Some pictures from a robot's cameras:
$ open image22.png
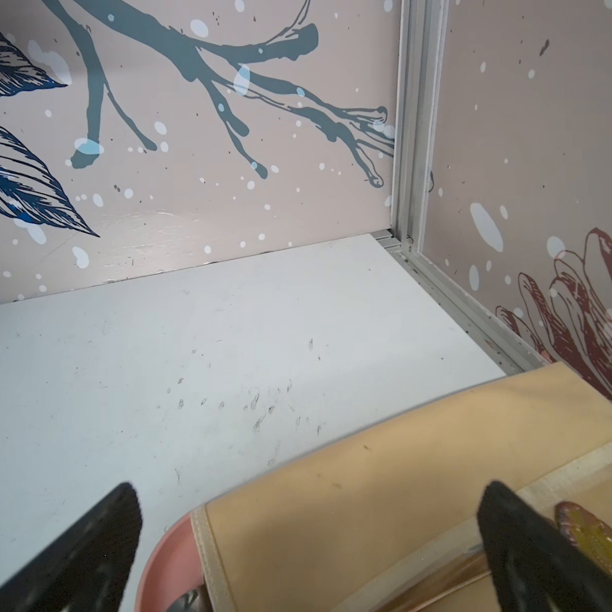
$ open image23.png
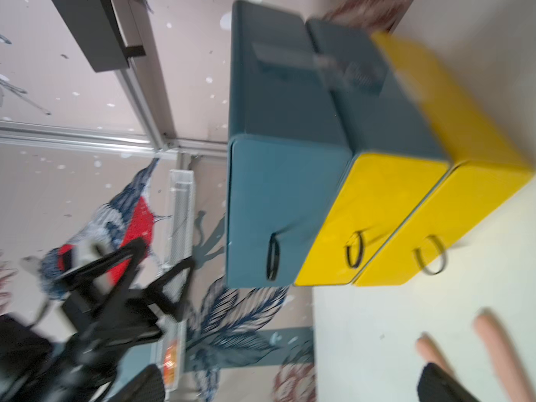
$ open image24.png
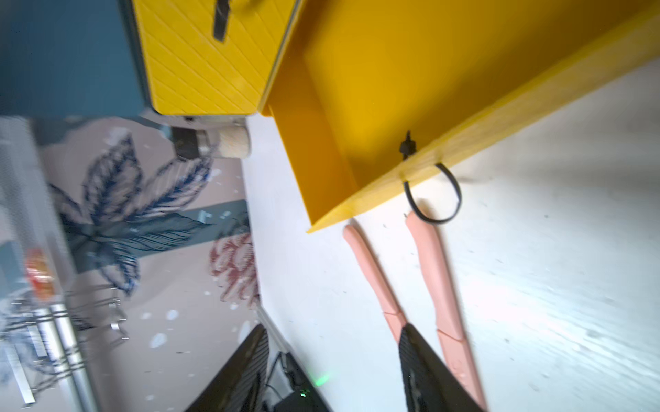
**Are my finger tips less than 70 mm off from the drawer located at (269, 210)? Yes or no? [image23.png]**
No

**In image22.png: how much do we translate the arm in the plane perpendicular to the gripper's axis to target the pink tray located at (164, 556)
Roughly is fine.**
Needs 73 mm to the left and 99 mm down to point at the pink tray located at (164, 556).

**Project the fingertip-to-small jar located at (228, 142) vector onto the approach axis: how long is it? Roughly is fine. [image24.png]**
384 mm from the fingertips.

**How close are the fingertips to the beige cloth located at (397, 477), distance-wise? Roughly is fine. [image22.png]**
Looks like 120 mm.

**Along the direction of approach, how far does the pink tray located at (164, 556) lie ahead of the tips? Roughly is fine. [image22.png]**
40 mm forward.

